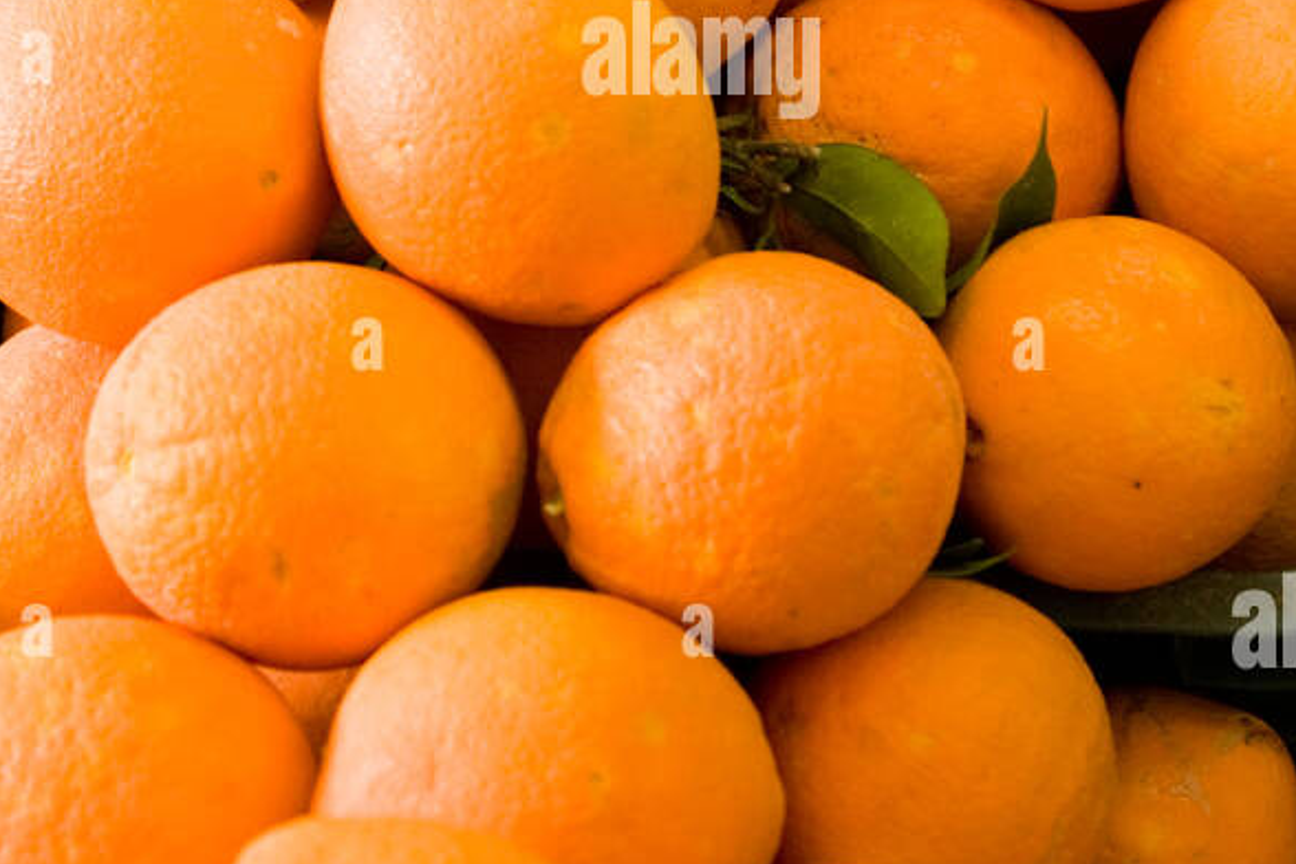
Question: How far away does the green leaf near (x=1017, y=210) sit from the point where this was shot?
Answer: 78.4 centimetres.

